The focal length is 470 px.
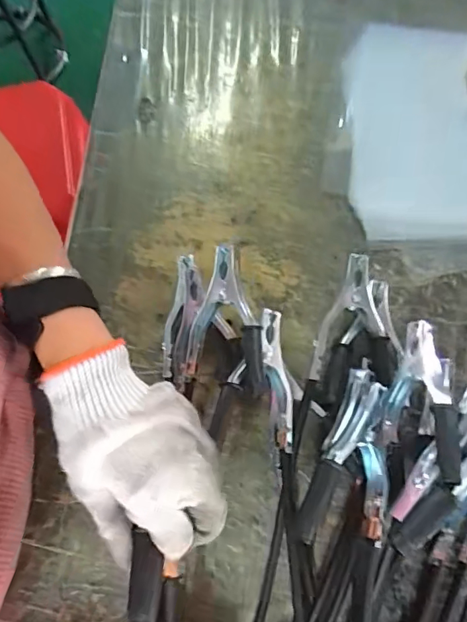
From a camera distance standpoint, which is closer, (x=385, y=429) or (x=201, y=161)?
(x=385, y=429)

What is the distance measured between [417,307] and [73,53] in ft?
4.632

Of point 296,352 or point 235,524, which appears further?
point 296,352

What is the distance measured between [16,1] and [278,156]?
54.01 inches

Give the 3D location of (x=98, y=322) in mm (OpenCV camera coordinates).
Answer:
(-92, 8, 322)

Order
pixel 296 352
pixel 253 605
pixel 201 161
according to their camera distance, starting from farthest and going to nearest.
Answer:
pixel 201 161
pixel 296 352
pixel 253 605

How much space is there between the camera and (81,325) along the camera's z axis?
0.311 m

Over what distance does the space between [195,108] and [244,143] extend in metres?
0.081

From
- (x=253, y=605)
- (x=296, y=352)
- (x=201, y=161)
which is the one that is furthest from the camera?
(x=201, y=161)

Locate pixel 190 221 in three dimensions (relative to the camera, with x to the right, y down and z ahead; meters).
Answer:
(-0.049, -0.101, 0.540)

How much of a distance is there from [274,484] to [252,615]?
11.6 cm

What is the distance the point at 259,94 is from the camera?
0.582m

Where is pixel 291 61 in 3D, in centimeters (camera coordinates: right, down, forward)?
(7.1, -30.5, 59.5)

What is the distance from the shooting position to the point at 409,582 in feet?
1.407

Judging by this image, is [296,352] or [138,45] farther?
[138,45]

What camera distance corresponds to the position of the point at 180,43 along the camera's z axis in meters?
0.609

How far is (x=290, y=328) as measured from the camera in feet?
1.654

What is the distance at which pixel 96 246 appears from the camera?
1.765ft

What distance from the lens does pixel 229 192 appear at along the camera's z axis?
547 millimetres

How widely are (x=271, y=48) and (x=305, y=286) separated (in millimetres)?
303

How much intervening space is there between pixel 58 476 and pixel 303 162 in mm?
431

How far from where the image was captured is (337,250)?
52.7 cm

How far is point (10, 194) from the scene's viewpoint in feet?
1.039
